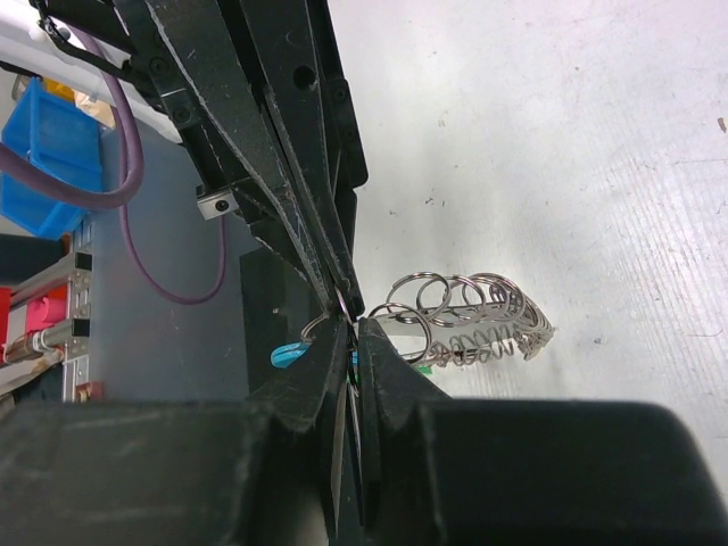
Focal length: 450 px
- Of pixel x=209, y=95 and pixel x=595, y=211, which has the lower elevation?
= pixel x=595, y=211
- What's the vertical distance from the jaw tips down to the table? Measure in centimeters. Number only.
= 27.3
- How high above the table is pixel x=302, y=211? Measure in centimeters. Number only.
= 29.0
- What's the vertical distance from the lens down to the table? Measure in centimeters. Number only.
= 39.9
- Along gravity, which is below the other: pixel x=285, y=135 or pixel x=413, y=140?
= pixel x=413, y=140
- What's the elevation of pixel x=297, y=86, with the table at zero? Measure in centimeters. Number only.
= 29.8
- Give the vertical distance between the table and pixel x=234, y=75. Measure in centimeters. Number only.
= 31.3
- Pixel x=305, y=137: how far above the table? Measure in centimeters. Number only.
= 29.4
